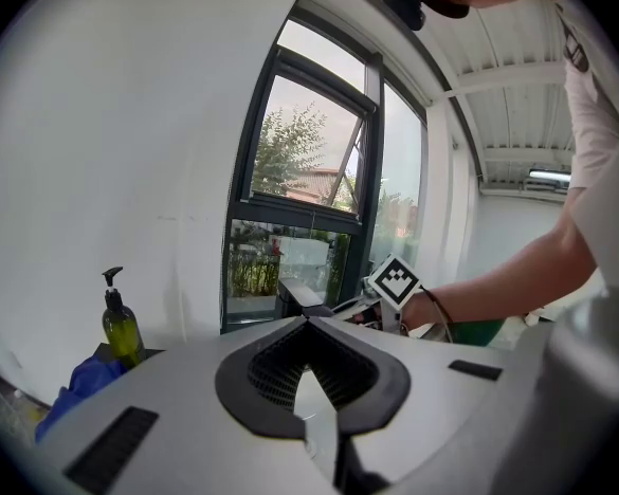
### How far back from the lens is the spot at pixel x=345, y=201? [cm] Roughly is fine. Just the number.
94

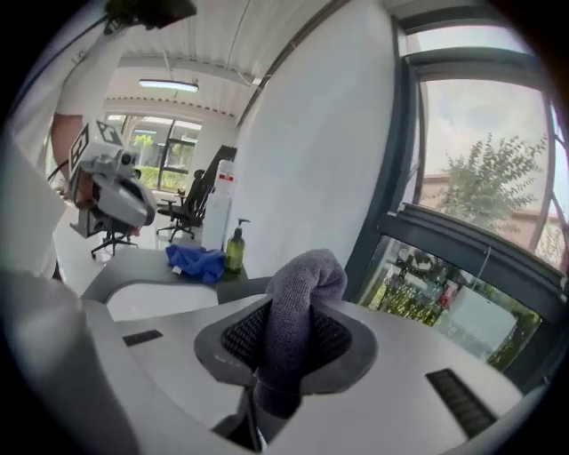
### How far back from the lens is the spot at pixel x=209, y=267? [cm] Roughly is fine. Just the number.
38

